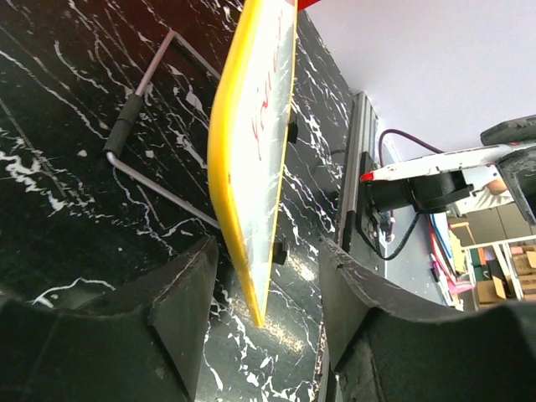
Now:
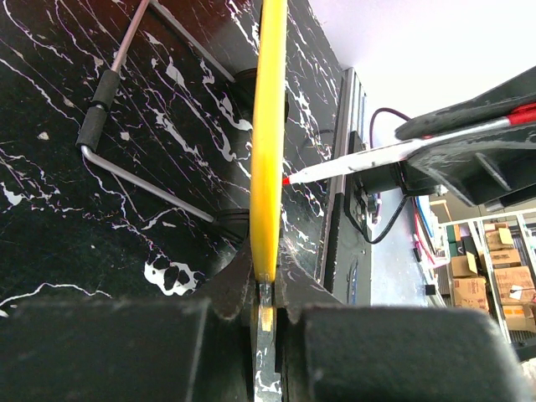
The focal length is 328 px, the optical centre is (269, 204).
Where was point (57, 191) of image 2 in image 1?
[92, 200]
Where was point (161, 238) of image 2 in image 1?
[179, 245]
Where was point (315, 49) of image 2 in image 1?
[325, 76]
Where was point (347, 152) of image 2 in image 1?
[359, 171]
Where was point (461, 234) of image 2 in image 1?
[486, 258]
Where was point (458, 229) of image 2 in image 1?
[483, 252]
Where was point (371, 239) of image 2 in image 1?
[384, 255]
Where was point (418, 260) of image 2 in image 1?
[436, 280]
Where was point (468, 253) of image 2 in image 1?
[495, 277]
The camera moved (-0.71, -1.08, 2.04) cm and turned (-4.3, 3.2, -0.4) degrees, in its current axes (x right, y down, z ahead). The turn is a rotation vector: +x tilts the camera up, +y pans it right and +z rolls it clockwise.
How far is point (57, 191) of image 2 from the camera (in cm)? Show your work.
In image 1: (92, 200)
Lens distortion: small
With the camera's turn undone = (92, 200) rotated by (4.3, -3.2, 0.4) degrees = (67, 173)
Parallax in y = 173 - 191 = -18 px
Pixels from centre = 173 - 204 = -31 px
Depth = (focal length * move down - pixels from centre * move ahead) / parallax = (328 * (-1.08) - (-31) * 2.04) / (-18) = (-354.24 - (-63.24)) / (-18) = -291 / (-18) = 16.2 cm
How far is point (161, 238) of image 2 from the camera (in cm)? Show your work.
In image 1: (179, 245)
Lens distortion: small
With the camera's turn undone = (179, 245) rotated by (4.3, -3.2, 0.4) degrees = (159, 220)
Parallax in y = 220 - 238 = -18 px
Pixels from centre = 220 - 204 = 16 px
Depth = (focal length * move down - pixels from centre * move ahead) / parallax = (328 * (-1.08) - 16 * 2.04) / (-18) = (-354.24 - 32.64) / (-18) = -386.88 / (-18) = 21.5 cm
